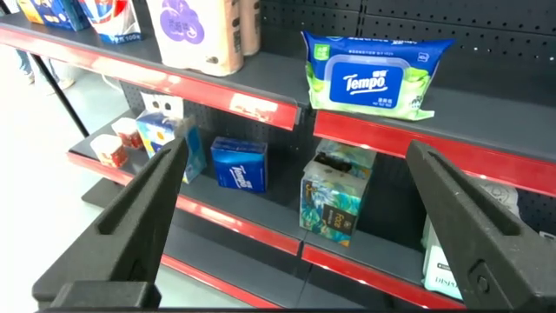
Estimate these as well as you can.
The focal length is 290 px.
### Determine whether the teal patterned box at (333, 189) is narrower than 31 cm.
Yes

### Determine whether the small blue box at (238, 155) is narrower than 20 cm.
Yes

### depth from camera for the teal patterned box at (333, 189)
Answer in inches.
23.3 in

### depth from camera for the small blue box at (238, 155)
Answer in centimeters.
73.6 cm

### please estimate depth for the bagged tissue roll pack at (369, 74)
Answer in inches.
15.5 in

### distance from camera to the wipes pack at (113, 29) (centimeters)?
59.6 cm

